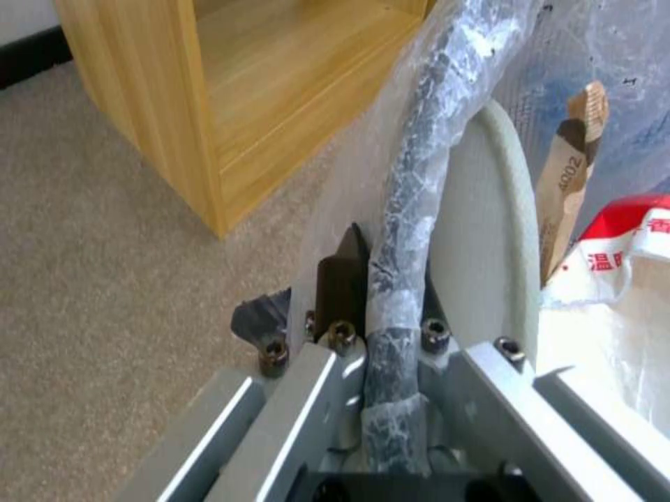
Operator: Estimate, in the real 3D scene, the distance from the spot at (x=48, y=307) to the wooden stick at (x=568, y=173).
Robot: 55.4 centimetres
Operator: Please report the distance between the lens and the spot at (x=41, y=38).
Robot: 64.2 centimetres
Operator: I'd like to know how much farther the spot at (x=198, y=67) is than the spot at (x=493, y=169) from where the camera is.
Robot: 25.1 centimetres
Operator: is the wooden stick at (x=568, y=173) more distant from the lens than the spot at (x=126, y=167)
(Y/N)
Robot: N
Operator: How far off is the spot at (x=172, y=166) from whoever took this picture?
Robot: 52.1 centimetres
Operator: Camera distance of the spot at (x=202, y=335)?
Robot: 44.1 centimetres
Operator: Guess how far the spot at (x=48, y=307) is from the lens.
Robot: 43.5 centimetres
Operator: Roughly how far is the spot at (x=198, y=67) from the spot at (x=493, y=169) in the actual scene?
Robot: 35.0 centimetres
